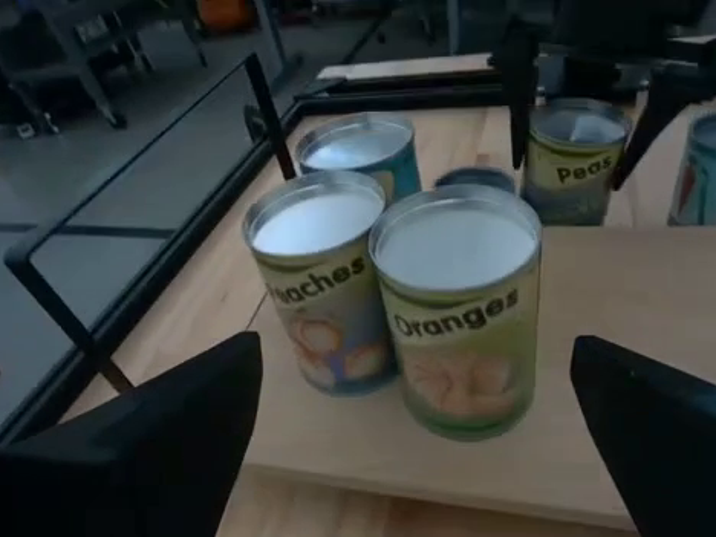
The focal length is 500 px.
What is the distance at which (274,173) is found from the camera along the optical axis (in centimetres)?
58.5

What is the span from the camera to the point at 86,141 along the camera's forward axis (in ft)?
11.261

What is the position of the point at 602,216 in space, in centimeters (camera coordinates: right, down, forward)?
(18.0, -3.8, 35.5)

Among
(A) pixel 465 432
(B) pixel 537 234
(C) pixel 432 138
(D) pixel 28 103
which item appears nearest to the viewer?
(B) pixel 537 234

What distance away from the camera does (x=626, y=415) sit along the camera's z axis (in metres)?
0.085

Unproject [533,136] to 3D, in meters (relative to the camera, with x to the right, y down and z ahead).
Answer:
(0.123, -0.092, 0.342)

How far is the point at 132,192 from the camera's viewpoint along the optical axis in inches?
107.21

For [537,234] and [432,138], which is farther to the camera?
[432,138]

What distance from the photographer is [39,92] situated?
12.098 feet

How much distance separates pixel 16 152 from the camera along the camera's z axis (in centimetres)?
353.3

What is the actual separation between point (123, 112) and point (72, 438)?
13.714 ft

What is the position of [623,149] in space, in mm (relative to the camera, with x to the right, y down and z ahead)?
(182, -82, 329)

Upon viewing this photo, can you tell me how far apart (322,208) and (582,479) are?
171 millimetres

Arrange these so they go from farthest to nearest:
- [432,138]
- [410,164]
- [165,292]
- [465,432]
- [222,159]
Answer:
[222,159] → [432,138] → [165,292] → [410,164] → [465,432]

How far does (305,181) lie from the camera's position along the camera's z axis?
25.9cm

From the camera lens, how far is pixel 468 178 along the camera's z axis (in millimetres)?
395

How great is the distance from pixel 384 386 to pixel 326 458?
1.95 inches

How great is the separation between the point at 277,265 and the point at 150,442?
0.158m

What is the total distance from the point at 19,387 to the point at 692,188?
6.705ft

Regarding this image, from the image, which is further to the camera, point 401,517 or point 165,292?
point 165,292

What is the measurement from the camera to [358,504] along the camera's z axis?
0.873 feet

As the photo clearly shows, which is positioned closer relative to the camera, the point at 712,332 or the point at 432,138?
the point at 712,332

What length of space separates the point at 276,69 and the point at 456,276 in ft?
12.268
